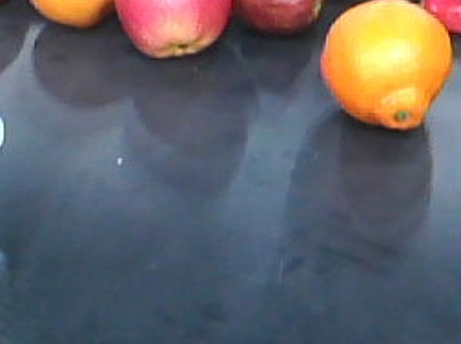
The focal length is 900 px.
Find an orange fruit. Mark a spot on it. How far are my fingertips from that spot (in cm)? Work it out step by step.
Where the fingertips would meet: pixel (267, 321), depth ≈ 12.0 cm
Orange fruit: pixel (385, 62), depth ≈ 61.7 cm
Forward = object depth - fingertip depth = 61.7 - 12.0 = 49.7 cm
Right of the fingertips ≈ 8.1 cm
Down from the fingertips ≈ -5.3 cm
Total distance = √(forward² + right² + down²) = √(49.7² + 8.1² + (-5.3)²) = 50.6 cm
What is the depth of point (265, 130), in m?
0.667
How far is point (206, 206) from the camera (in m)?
0.599
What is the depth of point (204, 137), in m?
0.662
